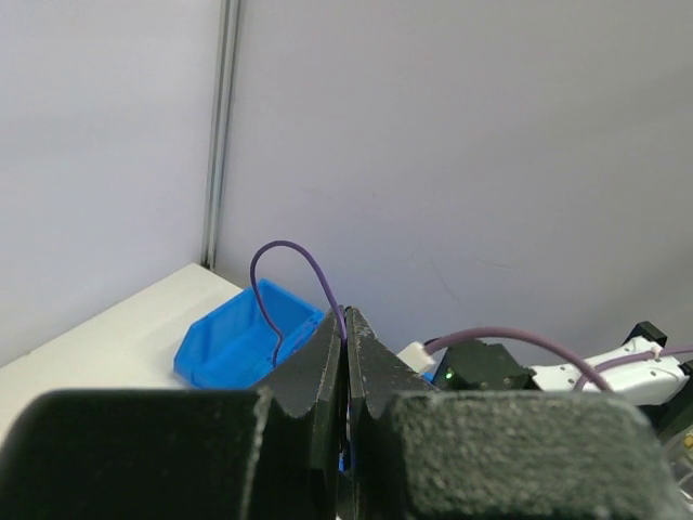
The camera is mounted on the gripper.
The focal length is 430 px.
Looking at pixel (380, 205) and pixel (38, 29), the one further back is pixel (380, 205).
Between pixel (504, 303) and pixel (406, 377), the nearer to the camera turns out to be pixel (406, 377).
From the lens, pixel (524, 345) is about 81.5 cm away.
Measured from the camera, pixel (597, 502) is 2.8 cm away.
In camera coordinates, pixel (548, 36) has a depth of 60.9 cm.
